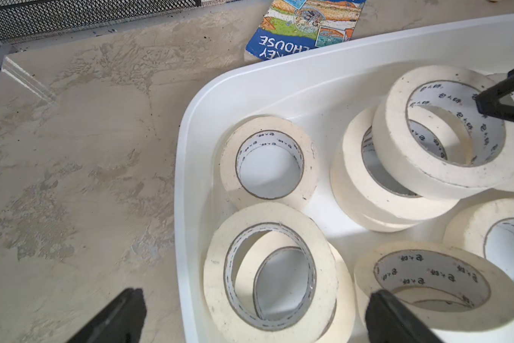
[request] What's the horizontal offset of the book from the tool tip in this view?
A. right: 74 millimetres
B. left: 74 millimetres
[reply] A. right: 74 millimetres
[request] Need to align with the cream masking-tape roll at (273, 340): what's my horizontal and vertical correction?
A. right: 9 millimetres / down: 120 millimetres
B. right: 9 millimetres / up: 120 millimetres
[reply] A. right: 9 millimetres / down: 120 millimetres
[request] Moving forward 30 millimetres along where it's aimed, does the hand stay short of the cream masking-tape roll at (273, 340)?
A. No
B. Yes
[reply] B. Yes
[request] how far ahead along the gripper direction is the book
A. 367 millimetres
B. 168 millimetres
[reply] A. 367 millimetres
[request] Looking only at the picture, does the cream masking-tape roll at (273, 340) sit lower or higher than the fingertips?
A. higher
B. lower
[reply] B. lower
